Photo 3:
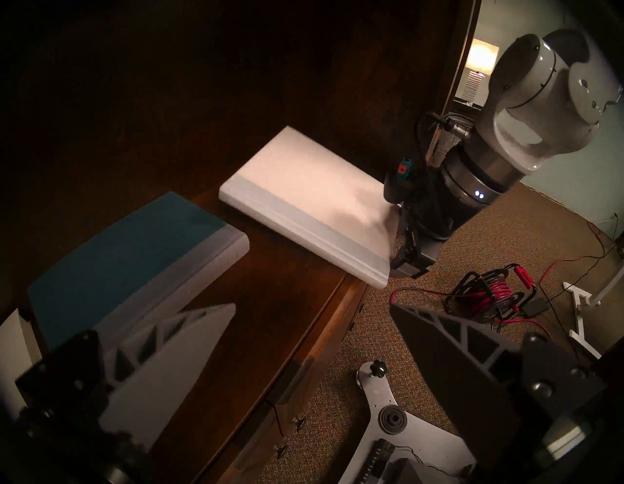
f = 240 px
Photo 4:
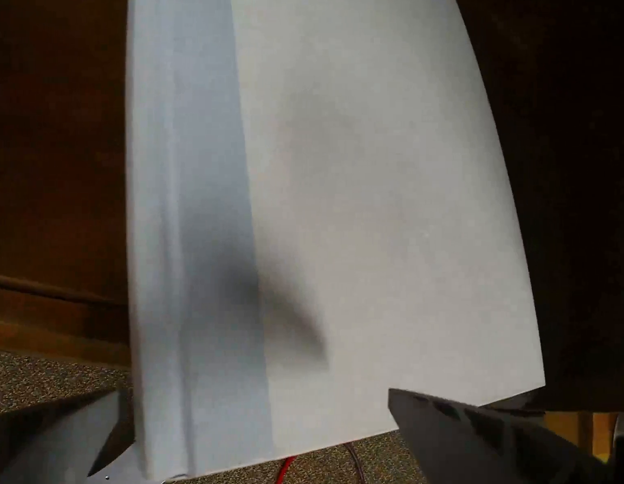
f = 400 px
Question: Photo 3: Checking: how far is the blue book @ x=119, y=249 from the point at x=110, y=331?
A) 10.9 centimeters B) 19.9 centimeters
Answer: A

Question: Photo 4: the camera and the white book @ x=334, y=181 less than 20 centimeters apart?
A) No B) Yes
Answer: B

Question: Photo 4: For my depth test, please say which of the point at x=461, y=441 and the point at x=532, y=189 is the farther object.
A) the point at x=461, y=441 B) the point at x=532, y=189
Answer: B

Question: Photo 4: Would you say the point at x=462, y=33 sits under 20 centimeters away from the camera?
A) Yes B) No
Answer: B

